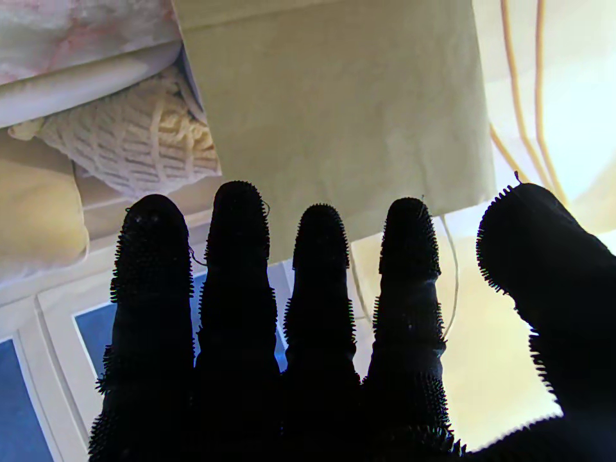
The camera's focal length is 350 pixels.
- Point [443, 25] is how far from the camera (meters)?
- approximately 0.251 m
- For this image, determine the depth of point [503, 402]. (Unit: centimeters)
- approximately 48.7 cm
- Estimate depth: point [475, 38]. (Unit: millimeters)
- approximately 258 mm
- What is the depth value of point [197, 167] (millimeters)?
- approximately 462 mm
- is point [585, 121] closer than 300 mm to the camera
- no
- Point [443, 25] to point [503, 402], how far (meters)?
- approximately 0.493 m
